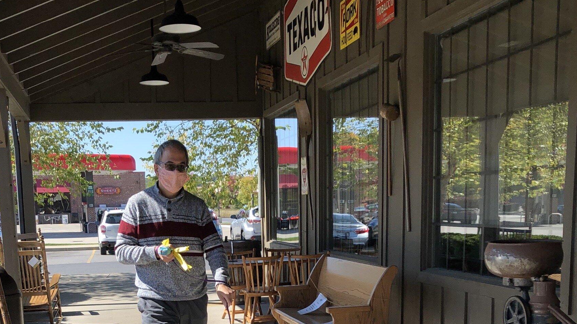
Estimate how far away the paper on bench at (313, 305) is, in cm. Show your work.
Endpoints: (298, 314), (323, 294)
True size ≈ 31.5 cm
Apparent size = √((323 - 298)² + (314 - 294)²) = 32 px
Focal length ≈ 570 px
Distance = focal length × true size / apparent size = 570 × 31.5 / 32 = 561.1 cm
